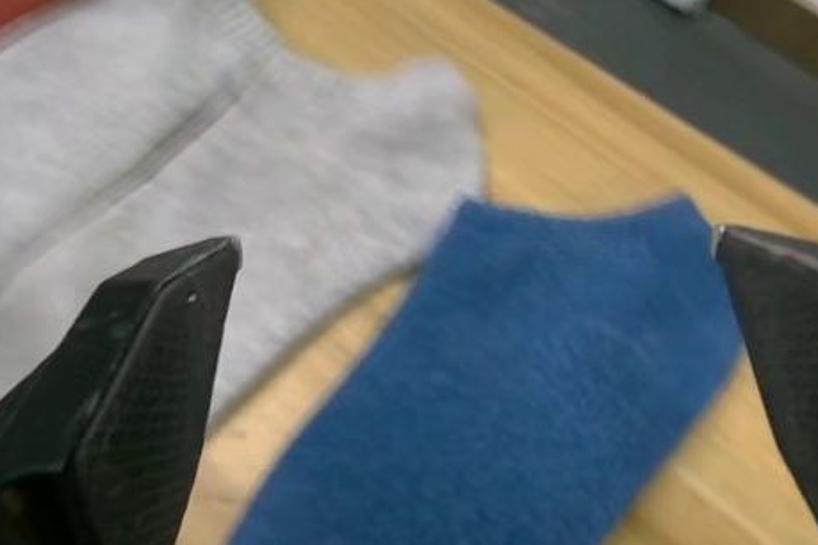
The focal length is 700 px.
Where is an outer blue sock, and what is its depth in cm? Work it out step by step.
Location: (553, 351)
Opposite edges: (373, 349), (617, 523)
Size in pixels = √((617 - 373)² + (523 - 349)²) = 300 px
Actual size ≈ 8.2 cm
Depth = focal length · actual size / size in pixels = 700 · 8.2 / 300 = 19.1 cm
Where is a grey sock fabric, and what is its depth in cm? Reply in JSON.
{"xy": [47, 114], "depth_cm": 24.5}
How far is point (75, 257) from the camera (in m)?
0.22
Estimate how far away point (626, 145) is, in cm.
24.8
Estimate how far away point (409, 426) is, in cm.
19.5
